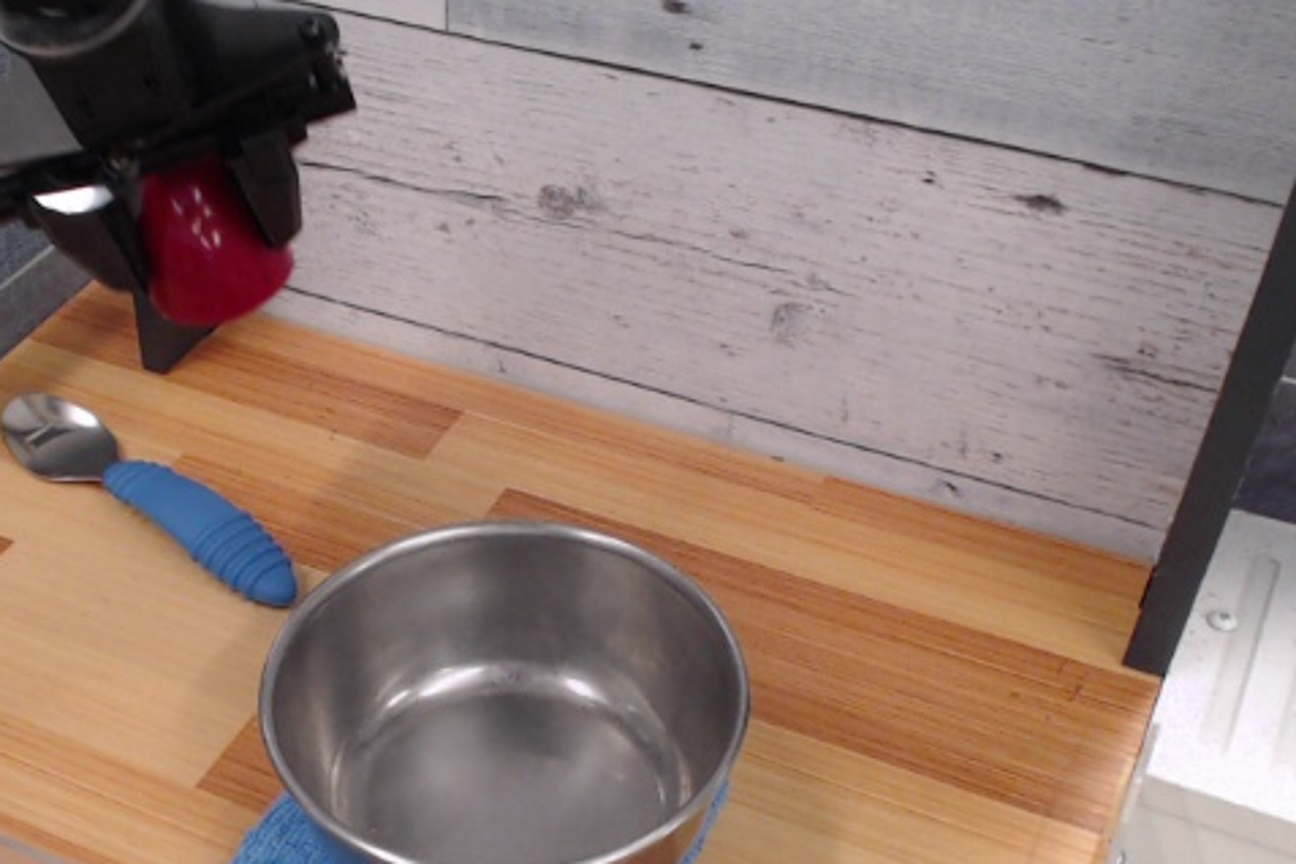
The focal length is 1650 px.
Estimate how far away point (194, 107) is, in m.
0.388
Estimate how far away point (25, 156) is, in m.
0.393
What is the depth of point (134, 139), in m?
0.391
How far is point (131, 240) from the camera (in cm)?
44.4
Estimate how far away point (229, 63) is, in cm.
39.4
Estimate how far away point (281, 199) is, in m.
0.429
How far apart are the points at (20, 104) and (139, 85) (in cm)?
4.0
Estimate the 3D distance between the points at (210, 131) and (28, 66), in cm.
4.5
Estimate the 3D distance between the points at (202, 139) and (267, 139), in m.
0.018
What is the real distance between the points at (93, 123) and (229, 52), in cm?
3.8
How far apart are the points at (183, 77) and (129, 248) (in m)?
0.068
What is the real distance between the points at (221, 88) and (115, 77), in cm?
3.1
